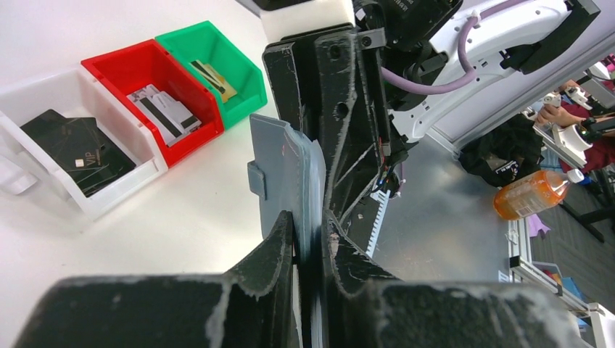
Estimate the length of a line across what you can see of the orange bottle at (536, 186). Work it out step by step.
Real size ≈ 9.1 cm
Edges: (532, 174), (545, 208)
Size in the image = √((545 − 532)² + (208 − 174)²) = 36 px
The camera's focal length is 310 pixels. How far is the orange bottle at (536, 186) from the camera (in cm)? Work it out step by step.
Distance from the camera = focal length × real size ÷ size in the image = 310 × 9.1 ÷ 36 = 78.4 cm
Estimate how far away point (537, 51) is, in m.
0.414
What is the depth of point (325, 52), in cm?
17.7
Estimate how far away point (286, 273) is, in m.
0.077
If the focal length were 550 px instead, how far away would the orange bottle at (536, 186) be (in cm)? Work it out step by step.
Distance from the camera = focal length × real size ÷ size in the image = 550 × 9.1 ÷ 36 = 139.0 cm
